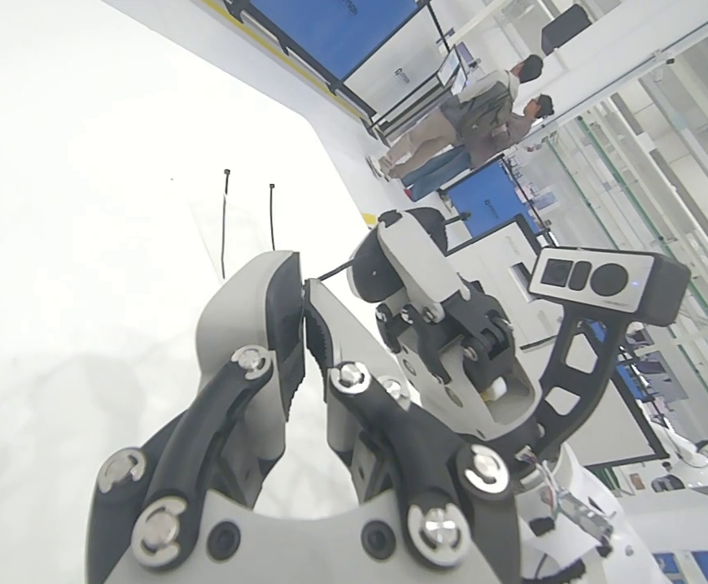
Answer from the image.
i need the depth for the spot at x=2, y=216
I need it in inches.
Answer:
Around 7 in
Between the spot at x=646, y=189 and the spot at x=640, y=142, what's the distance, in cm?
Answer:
Around 44 cm
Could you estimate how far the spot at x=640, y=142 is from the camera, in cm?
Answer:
Around 369 cm
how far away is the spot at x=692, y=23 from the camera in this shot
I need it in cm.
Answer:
Around 240 cm
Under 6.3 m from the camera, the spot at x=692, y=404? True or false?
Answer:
True
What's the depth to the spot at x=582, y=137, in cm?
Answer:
Around 379 cm
